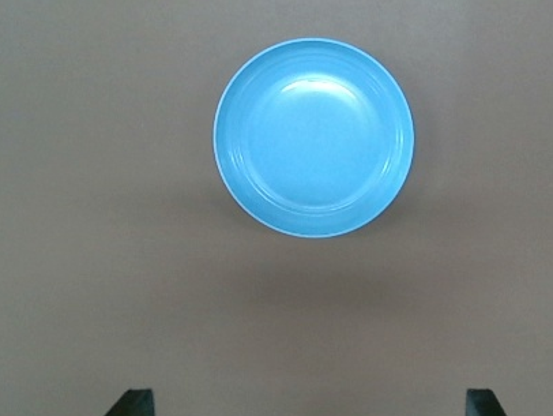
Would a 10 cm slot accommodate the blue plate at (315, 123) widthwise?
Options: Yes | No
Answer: No
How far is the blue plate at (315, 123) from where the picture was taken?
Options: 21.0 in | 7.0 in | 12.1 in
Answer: 21.0 in
